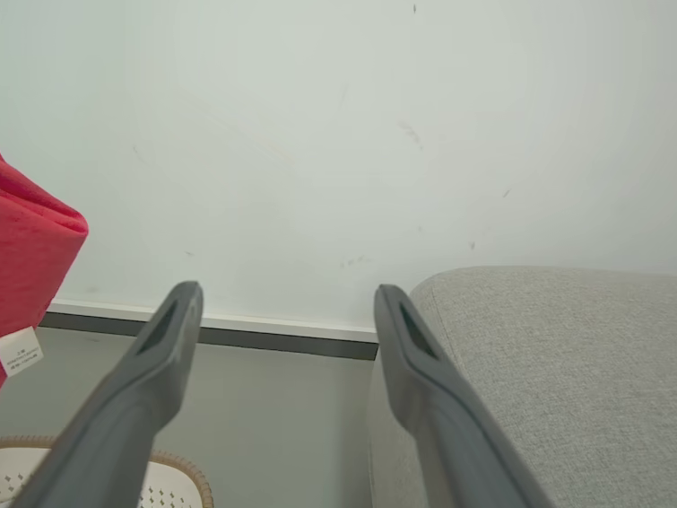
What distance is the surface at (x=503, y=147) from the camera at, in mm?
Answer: 684mm
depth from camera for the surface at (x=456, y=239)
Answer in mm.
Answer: 751mm
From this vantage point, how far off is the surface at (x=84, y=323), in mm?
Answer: 827mm
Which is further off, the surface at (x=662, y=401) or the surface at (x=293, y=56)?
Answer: the surface at (x=293, y=56)
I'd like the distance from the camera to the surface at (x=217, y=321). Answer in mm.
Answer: 817mm
